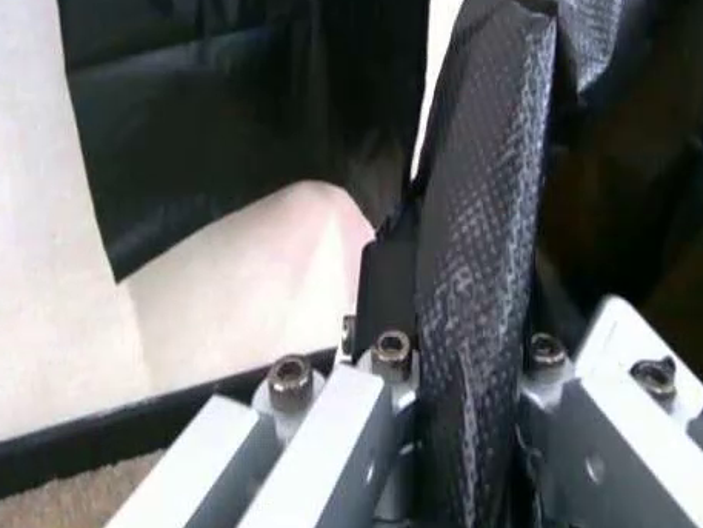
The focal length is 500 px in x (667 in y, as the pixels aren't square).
**How far away from the viewer does the spot at [153, 362] sit?**
494 mm.

**Which is the far one, the spot at [139, 391] or the spot at [306, 116]?**
The spot at [139, 391].

**In this picture, how far from the camera is the spot at [102, 322]?**
457 mm.

**Length of the straight line joining the spot at [139, 391] and the spot at [137, 410]?**
14 mm.

**Which one's further back, the spot at [8, 279] or the spot at [137, 410]?**
The spot at [137, 410].

**i need the depth for the spot at [68, 65]**
302 mm.

**Judging from the image, how far is the spot at [102, 322] from the spot at [306, 116]?**
225 mm.

